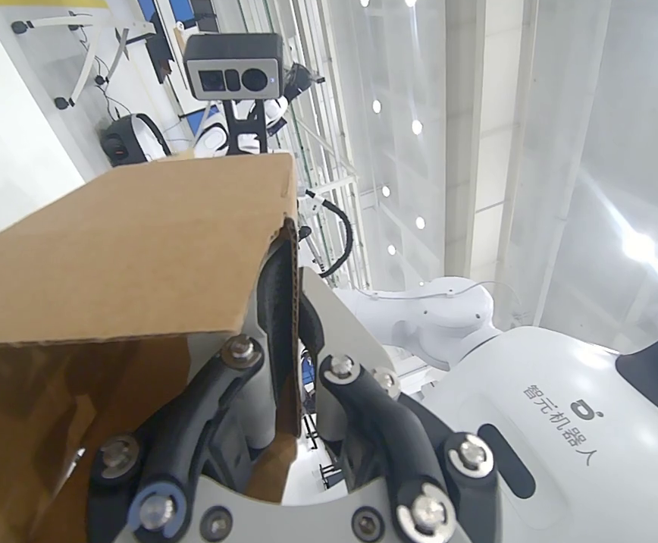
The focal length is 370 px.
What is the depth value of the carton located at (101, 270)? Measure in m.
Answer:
about 0.090 meters
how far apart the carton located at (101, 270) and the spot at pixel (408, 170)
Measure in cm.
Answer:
about 645.2 centimeters
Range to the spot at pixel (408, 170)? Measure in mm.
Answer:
about 6162 millimeters
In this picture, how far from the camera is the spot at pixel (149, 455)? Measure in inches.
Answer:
about 2.7 inches
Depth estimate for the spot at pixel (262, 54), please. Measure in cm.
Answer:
about 22.6 centimeters
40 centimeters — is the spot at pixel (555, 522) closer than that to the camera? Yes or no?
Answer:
yes
